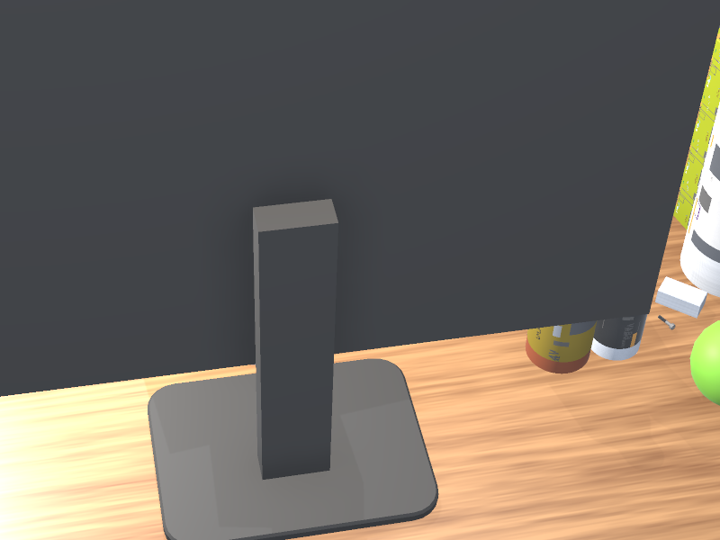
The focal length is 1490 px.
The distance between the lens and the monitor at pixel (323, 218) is 40.1 in.
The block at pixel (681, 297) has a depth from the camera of 53.2 in.
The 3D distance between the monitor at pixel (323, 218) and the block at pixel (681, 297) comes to 18.2 in.
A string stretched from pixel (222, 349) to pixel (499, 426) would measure 10.6 in.
